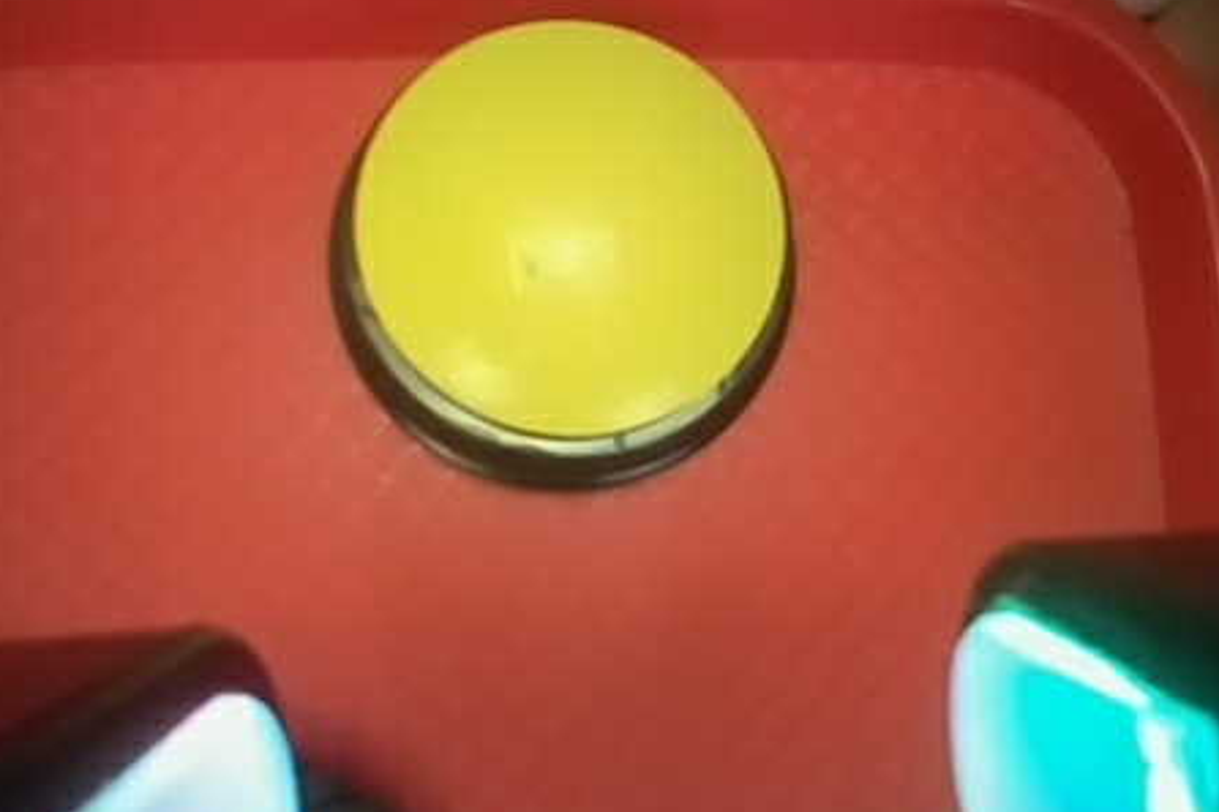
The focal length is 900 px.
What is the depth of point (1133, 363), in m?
0.192
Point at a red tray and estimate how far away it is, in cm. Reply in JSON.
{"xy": [80, 461], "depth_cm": 16.4}
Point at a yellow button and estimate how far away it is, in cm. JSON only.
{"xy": [563, 232], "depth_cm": 14.1}
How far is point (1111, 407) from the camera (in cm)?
19.0
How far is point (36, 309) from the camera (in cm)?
16.6
